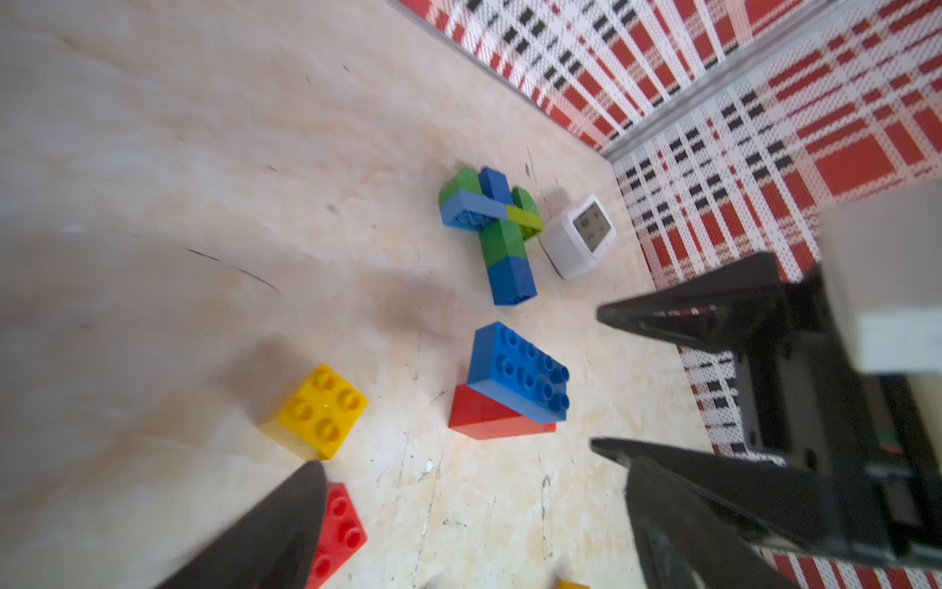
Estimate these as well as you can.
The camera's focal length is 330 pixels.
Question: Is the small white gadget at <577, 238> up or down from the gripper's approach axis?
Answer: The gripper should go down.

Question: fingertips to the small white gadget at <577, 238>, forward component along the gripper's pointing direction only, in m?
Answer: Something like 0.331m.

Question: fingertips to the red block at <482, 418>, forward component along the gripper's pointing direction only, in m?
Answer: Something like 0.104m.

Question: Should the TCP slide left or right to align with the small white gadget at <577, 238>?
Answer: Right for the small white gadget at <577, 238>.

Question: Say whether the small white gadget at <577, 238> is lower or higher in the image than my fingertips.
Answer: In the image, the small white gadget at <577, 238> appears higher than the fingertips.

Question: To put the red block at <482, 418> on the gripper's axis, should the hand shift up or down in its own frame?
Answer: Move the gripper down.

